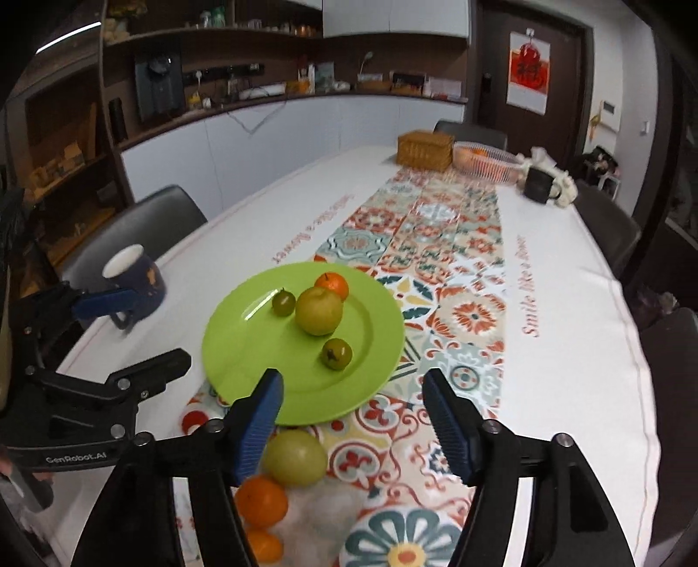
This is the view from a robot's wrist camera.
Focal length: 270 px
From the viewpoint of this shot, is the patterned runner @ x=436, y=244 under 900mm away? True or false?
true

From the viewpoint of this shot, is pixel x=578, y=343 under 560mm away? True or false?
true

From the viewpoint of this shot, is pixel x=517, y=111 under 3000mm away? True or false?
true

